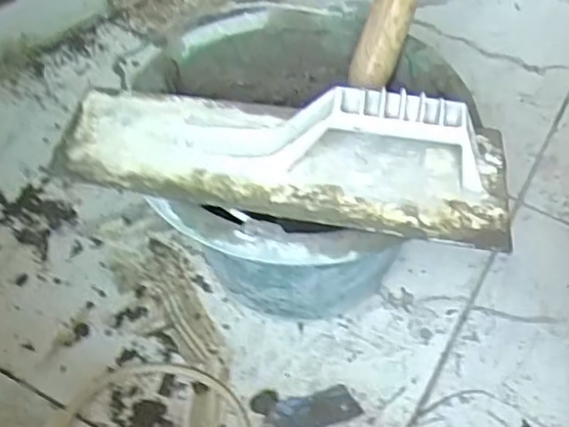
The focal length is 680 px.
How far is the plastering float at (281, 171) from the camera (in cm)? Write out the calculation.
Opposite edges: (74, 110), (507, 180)
True span ≈ 28.2 cm
Span in pixels = √((507 - 74)² + (180 - 110)²) = 439 px
Depth = focal length · true span / span in pixels = 680 · 28.2 / 439 = 43.7 cm
